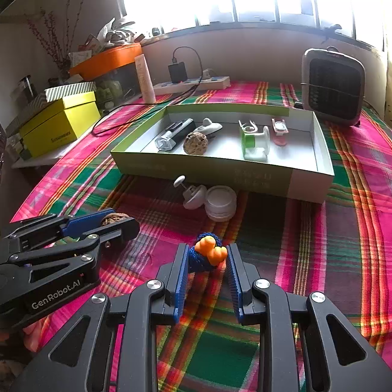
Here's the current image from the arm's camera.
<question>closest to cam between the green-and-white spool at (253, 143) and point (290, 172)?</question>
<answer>point (290, 172)</answer>
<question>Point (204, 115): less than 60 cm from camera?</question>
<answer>Yep</answer>
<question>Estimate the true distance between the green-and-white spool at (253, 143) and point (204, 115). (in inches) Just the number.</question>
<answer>4.9</answer>
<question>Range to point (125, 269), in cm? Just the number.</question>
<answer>13.8</answer>
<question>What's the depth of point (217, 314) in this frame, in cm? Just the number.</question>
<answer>10.3</answer>
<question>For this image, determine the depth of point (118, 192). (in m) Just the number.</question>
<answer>0.210</answer>
